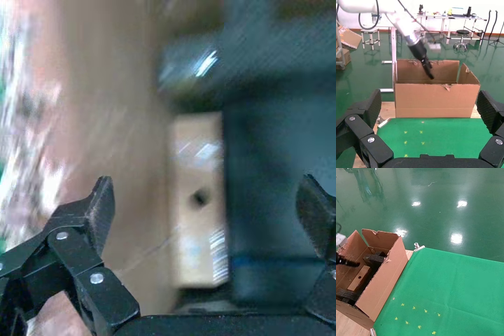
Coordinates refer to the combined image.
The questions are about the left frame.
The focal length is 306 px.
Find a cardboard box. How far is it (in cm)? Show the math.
Location: (199, 211)
Opposite edges: (195, 115), (201, 287)
Apparent size = sqrt((201 - 195)^2 + (287 - 115)^2) = 172 px
Actual size: about 18.2 cm
Distance = focal length * actual size / apparent size = 306 * 18.2 / 172 = 32.4 cm
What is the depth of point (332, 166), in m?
0.300
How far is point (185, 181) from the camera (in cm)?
32.2
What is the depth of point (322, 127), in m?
0.302
